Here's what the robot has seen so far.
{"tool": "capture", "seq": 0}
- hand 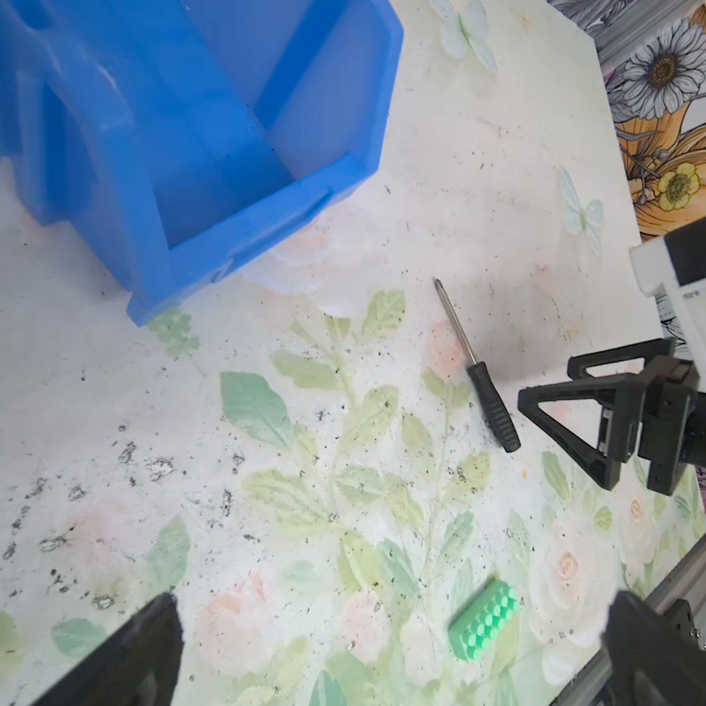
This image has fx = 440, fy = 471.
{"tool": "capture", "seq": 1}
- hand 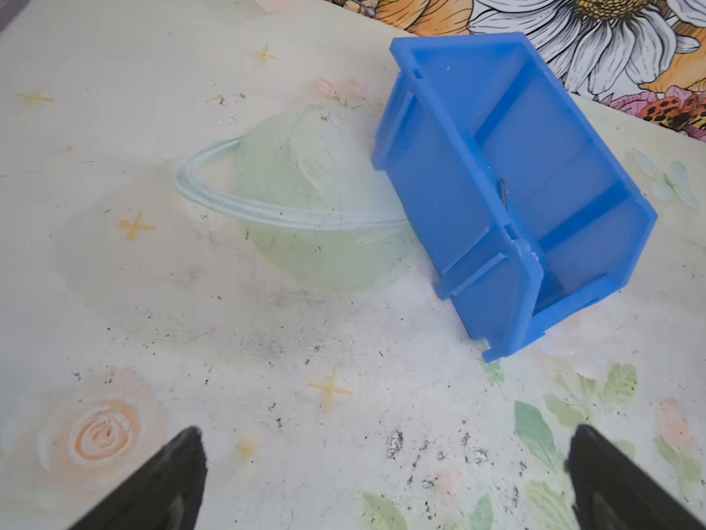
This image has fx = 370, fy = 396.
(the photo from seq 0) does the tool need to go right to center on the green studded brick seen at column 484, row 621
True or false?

True

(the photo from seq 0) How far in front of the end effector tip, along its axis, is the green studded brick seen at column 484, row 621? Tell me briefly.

The green studded brick seen at column 484, row 621: 13.7 cm.

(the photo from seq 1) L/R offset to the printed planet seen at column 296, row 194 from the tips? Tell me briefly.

Roughly 8.0 cm to the left.

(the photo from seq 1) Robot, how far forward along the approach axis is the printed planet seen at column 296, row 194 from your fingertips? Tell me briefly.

I'd say 25.6 cm.

